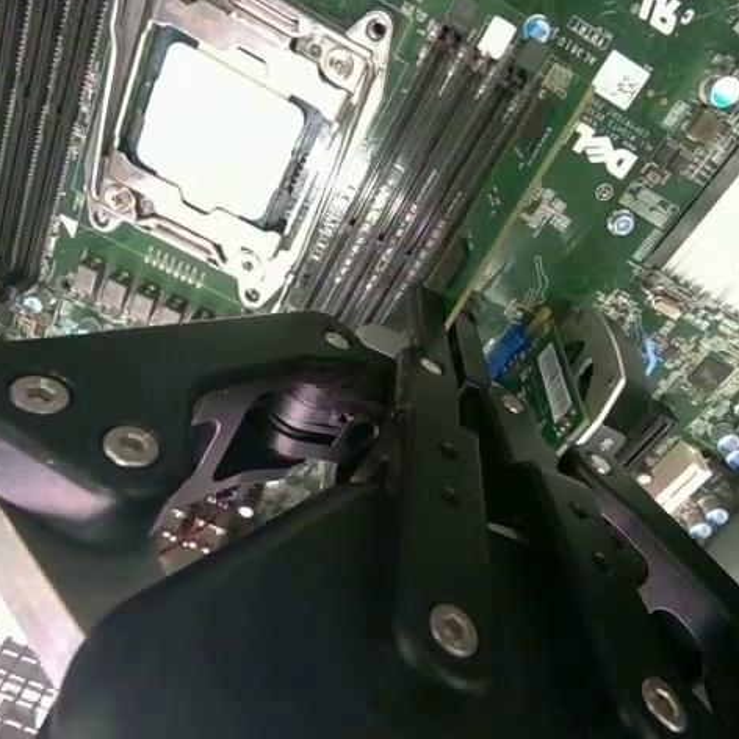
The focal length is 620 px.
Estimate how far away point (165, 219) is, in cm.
20.3
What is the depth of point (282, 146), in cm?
18.5
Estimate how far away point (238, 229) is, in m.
0.201
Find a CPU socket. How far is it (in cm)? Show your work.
Position in the image: (240, 104)
Edge pixels: (97, 119), (343, 164)
Span in the image = √((343 - 97)² + (164 - 119)²) = 250 px
Real span ≈ 7.7 cm
Distance from the camera = focal length · real span / span in the image = 620 · 7.7 / 250 = 19.1 cm
